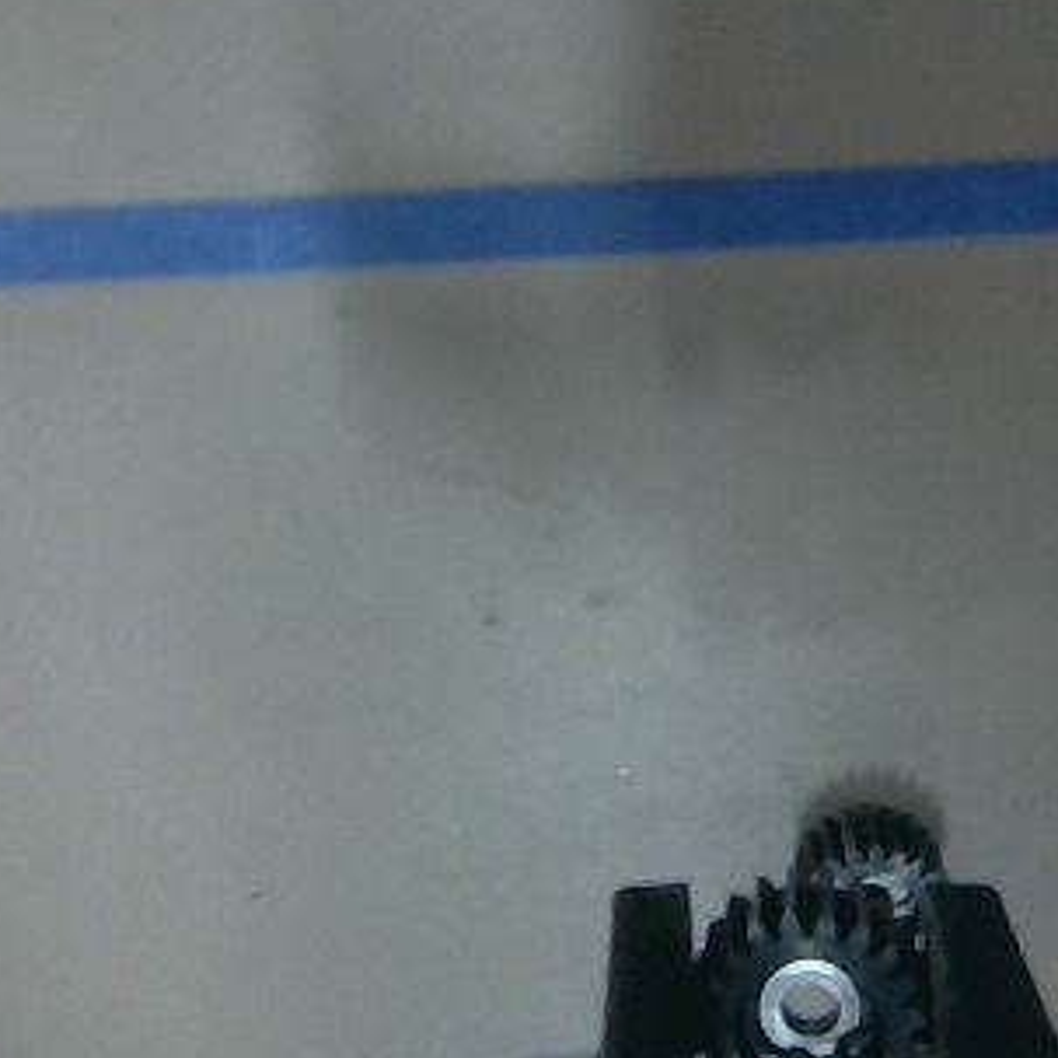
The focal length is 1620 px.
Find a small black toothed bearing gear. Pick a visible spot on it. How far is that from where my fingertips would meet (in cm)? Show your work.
Where the fingertips would meet: pixel (805, 985), depth ≈ 16.0 cm
Small black toothed bearing gear: pixel (815, 982), depth ≈ 14.1 cm
Forward = object depth − fingertip depth = 14.1 − 16.0 = -1.9 cm
Right of the fingertips ≈ -0.1 cm
Down from the fingertips ≈ -0.7 cm
Total distance = √(forward² + right² + down²) = √((-1.9)² + (-0.1)² + (-0.7)²) = 2.0 cm
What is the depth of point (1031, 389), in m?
0.22
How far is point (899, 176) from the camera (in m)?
0.21
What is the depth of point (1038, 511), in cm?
22.1
